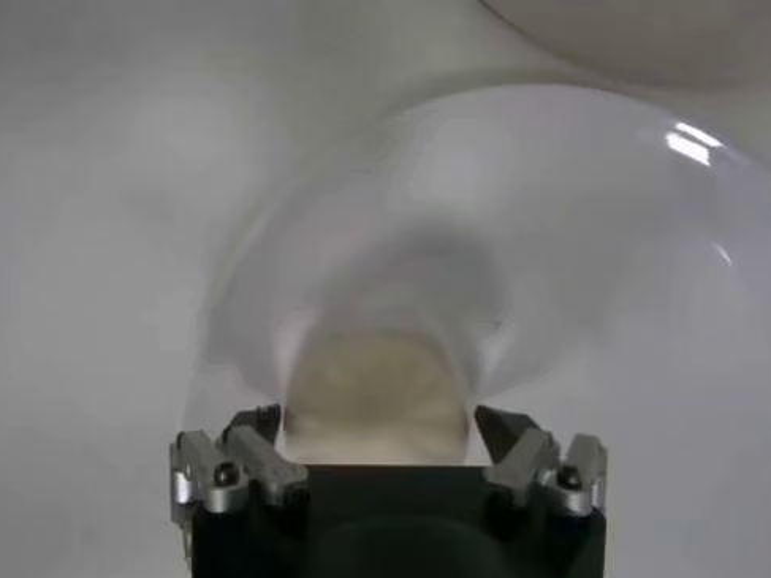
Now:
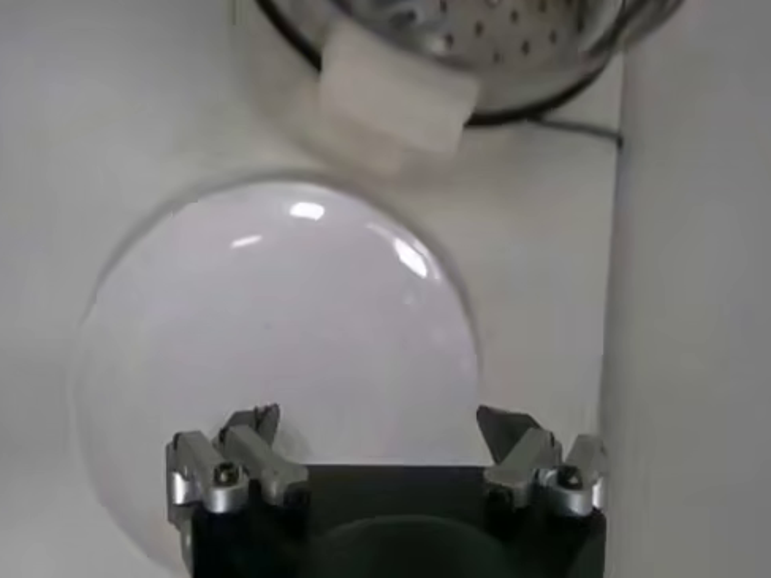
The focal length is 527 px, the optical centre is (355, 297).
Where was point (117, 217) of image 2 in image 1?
[242, 167]
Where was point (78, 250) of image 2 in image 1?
[187, 224]
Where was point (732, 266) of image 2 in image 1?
out of view
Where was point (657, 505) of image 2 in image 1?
out of view
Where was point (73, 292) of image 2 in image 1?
[183, 290]
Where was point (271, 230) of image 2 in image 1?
[492, 167]
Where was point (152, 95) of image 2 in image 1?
out of view
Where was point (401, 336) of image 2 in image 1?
[730, 342]
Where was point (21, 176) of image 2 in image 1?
[100, 115]
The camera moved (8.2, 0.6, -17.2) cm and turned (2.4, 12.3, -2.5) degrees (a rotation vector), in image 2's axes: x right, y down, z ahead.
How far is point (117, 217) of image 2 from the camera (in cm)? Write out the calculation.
Same point in image 1: (242, 167)
Lens distortion: small
With the camera's turn undone = (242, 167) rotated by (-2.4, -12.3, 2.5) degrees = (124, 174)
Parallax in y = 174 - 217 = -43 px
Pixels from centre = 174 - 297 = -123 px
Depth = (focal length * move down - pixels from centre * move ahead) / parallax = (527 * 0.6 - (-123) * (-17.2)) / (-43) = (316.2 - 2115.6) / (-43) = -1799.4 / (-43) = 41.8 cm
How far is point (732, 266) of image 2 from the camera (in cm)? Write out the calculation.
Same point in image 1: out of view, so can't triangulate
Depth: about 40.5 cm
